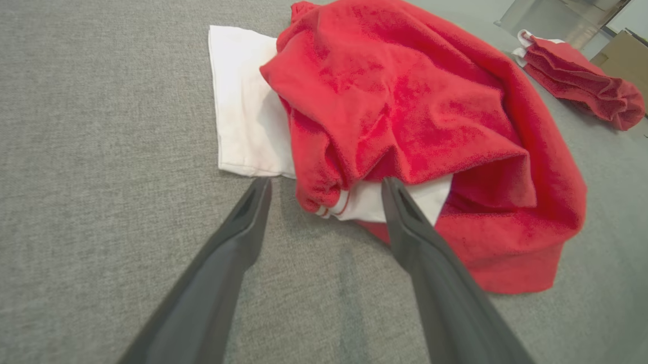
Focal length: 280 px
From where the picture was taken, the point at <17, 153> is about 115 mm away.
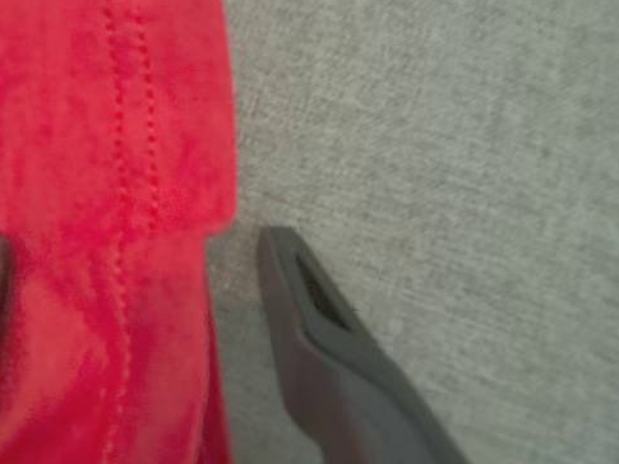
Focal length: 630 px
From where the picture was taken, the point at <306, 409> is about 90 mm away.
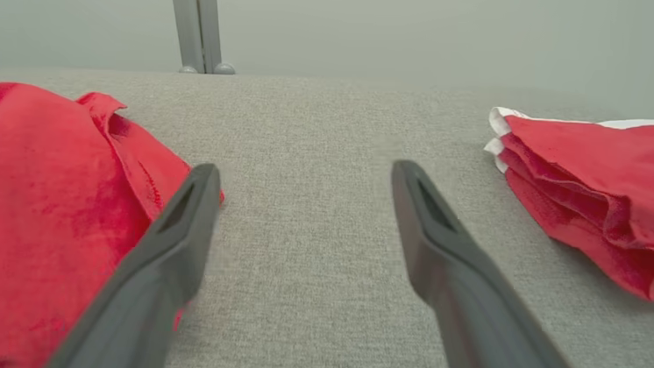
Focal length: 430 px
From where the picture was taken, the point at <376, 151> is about 330 mm away.
